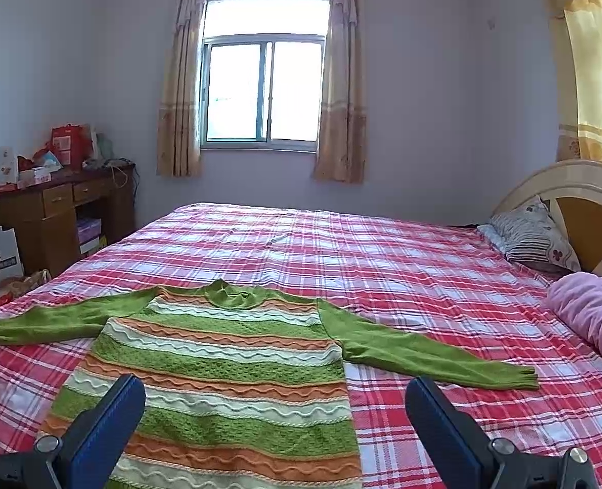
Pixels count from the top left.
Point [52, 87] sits 5.7 ft from the camera.
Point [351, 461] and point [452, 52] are 9.3 ft apart.
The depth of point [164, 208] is 8.3 ft.
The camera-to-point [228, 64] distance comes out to 7.5 ft.
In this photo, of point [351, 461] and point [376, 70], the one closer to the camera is point [351, 461].
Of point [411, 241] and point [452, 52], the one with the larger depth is point [452, 52].
